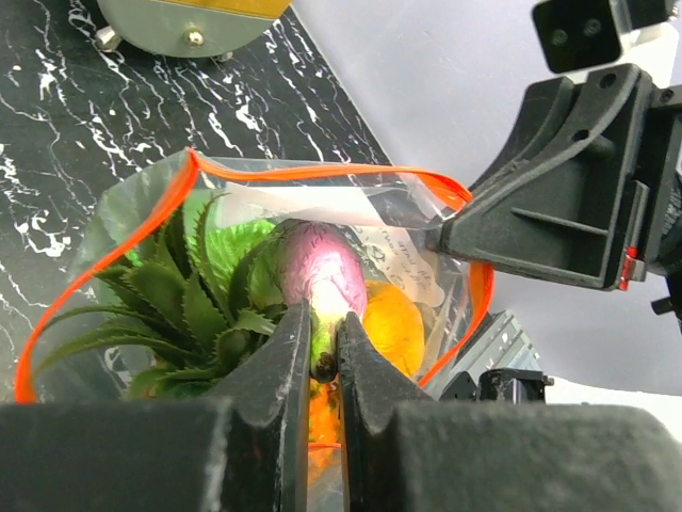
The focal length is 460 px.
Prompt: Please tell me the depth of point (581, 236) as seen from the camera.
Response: Approximately 20.6cm.

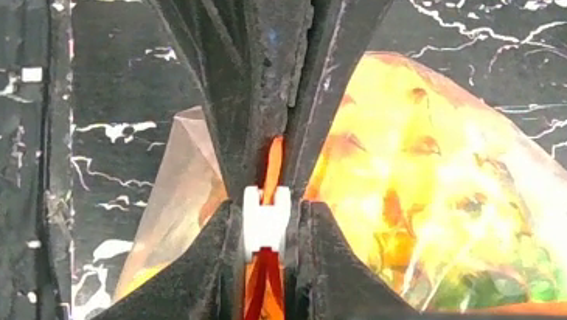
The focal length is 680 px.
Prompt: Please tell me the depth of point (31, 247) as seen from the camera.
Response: Approximately 34.9cm.

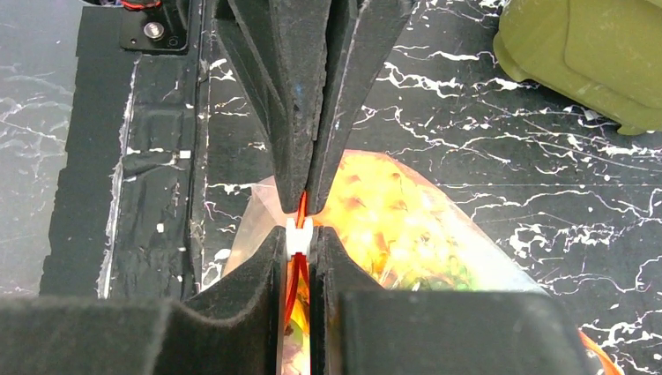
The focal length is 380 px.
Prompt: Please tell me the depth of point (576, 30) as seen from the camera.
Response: Approximately 35.9cm.

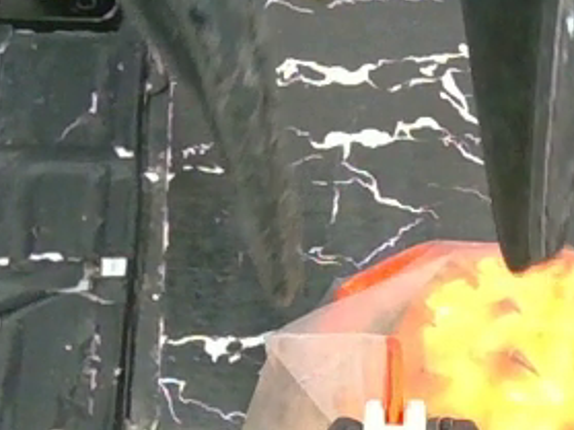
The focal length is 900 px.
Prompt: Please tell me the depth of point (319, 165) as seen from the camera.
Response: Approximately 40.8cm.

